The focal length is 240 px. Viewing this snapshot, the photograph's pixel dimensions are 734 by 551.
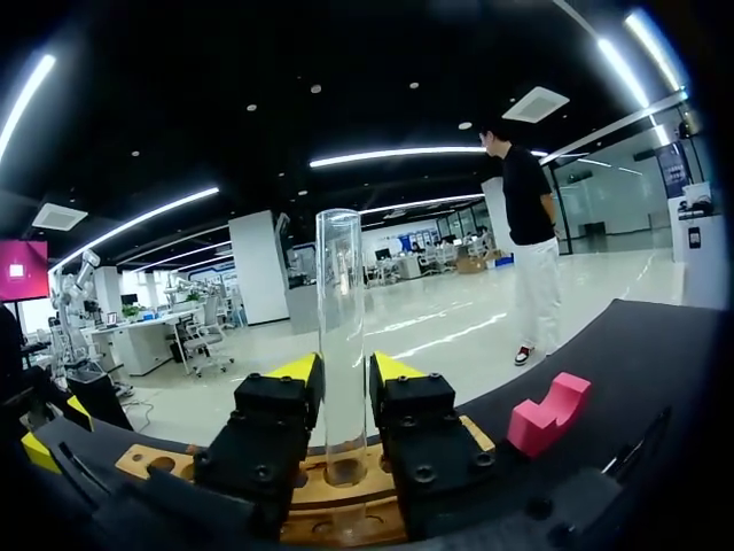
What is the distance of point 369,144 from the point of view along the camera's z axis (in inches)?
133.41

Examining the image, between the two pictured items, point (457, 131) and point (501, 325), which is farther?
point (457, 131)

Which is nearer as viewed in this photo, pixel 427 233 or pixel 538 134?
pixel 538 134

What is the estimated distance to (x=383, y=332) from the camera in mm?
2908

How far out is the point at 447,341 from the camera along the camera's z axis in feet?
7.175

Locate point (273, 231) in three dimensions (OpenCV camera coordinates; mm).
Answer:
(-1634, -746, 4826)

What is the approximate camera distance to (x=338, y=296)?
4.22 inches

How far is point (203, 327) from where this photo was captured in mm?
2593

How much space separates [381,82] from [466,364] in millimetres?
2924

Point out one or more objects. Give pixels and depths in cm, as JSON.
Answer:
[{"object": "test tube", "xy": [341, 299], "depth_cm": 10.7}]

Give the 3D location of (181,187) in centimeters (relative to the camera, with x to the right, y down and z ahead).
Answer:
(-261.0, -121.9, 289.9)

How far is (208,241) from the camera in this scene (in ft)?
17.157

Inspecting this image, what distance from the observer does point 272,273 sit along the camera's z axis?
479.2cm

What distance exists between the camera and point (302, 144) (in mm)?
3034

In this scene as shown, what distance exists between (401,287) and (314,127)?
3.701 meters

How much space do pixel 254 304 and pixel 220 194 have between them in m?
2.326

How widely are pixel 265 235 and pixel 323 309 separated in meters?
5.074

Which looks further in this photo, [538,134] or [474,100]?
[538,134]
